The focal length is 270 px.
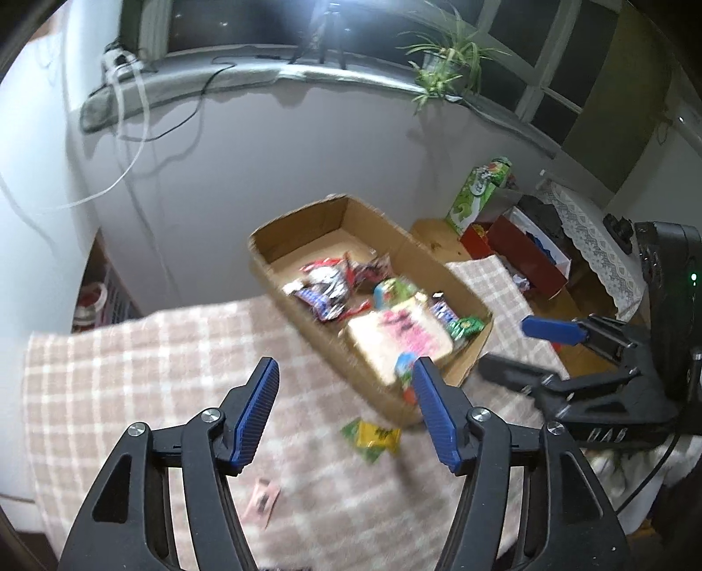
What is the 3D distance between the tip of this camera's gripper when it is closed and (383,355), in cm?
12.9

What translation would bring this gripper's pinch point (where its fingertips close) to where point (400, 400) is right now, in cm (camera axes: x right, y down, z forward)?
(4.4, 5.3, 7.4)

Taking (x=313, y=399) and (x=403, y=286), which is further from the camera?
(x=403, y=286)

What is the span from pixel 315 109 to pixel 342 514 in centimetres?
66.1

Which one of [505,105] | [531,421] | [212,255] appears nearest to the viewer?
[531,421]

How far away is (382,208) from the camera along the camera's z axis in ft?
2.617

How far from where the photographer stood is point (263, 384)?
3.76 inches

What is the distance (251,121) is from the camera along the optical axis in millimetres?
448

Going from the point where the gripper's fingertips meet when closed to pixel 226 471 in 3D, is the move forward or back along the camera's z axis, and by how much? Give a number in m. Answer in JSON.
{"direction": "back", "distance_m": 0.070}

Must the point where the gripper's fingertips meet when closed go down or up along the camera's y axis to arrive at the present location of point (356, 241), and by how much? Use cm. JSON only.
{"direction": "up", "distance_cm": 10.8}

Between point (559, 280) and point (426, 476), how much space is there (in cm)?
73.8

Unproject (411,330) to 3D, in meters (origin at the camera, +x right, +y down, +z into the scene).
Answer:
(0.068, 0.041, 0.273)

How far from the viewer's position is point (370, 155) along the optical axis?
621 mm

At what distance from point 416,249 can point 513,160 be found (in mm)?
818

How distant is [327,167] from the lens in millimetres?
613

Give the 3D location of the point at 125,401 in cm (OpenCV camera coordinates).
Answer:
(-22.7, 11.3, 19.1)

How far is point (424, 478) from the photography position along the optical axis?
0.219m

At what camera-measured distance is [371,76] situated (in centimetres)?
46.0

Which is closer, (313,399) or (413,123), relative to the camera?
(313,399)

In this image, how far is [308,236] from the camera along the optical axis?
363 millimetres

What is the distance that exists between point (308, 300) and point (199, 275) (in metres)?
0.623

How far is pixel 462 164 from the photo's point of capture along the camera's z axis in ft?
2.411

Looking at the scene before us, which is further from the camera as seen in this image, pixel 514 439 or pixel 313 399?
pixel 313 399

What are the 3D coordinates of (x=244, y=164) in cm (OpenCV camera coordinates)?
(-22.8, -28.4, 52.4)

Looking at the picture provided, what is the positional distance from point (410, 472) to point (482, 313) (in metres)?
0.198

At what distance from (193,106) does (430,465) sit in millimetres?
675

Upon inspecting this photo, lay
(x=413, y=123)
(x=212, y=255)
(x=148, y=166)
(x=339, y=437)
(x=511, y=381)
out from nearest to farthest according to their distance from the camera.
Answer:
(x=511, y=381), (x=339, y=437), (x=148, y=166), (x=413, y=123), (x=212, y=255)
